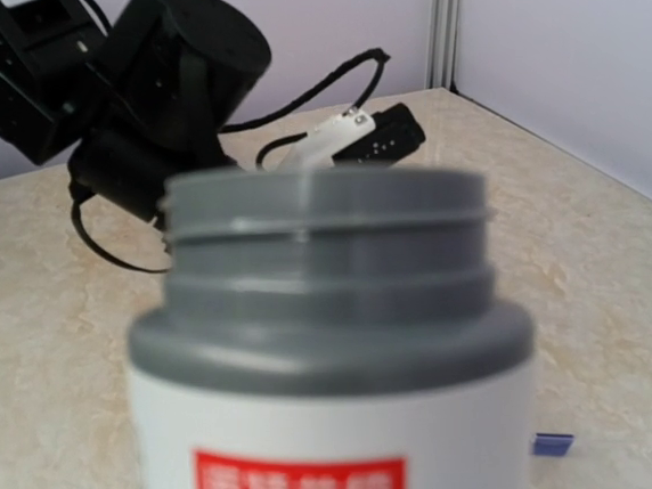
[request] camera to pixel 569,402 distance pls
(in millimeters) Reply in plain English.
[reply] Roughly 370 millimeters.
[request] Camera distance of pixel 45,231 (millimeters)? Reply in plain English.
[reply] It's about 555 millimeters away.
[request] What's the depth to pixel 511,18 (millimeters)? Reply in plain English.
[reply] Roughly 779 millimeters from the viewpoint.
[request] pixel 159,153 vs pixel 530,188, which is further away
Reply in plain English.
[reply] Pixel 530,188 is further away.
